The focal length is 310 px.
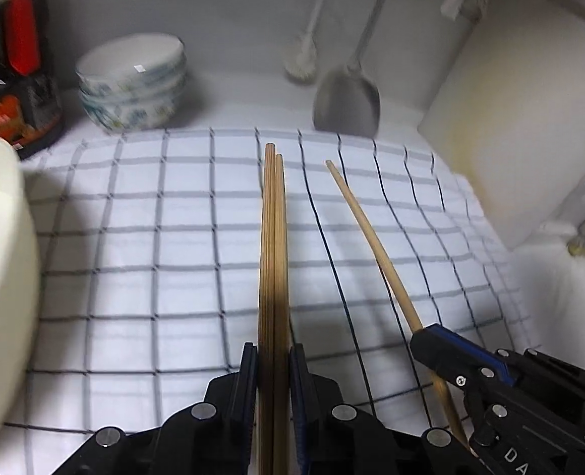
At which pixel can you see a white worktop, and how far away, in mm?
(253, 105), 409 mm

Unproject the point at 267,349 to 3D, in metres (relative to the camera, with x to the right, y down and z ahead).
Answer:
(-0.010, 0.046, 0.122)

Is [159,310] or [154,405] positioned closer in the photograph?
[154,405]

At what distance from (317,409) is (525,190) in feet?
1.36

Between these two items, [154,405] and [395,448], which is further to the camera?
[154,405]

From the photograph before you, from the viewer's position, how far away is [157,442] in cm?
5.8

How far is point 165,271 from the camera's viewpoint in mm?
214

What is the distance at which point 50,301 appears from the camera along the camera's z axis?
0.17 metres

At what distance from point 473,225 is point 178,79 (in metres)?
0.40

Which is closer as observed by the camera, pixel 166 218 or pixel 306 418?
pixel 306 418

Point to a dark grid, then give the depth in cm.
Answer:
(183,261), 22.4 cm

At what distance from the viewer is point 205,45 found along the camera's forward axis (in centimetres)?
33.3

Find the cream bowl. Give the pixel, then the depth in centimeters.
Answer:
(16, 221), 11.9 centimeters

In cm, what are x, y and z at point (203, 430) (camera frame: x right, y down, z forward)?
(-2.3, 5.0, 6.7)

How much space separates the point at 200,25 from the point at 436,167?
0.36 meters

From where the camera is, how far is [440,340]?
14.2cm

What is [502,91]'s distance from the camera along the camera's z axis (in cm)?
33.6

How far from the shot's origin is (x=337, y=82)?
33.5cm

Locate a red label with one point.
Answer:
(14,59)

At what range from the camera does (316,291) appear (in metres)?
0.24

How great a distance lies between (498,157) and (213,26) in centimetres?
41.5
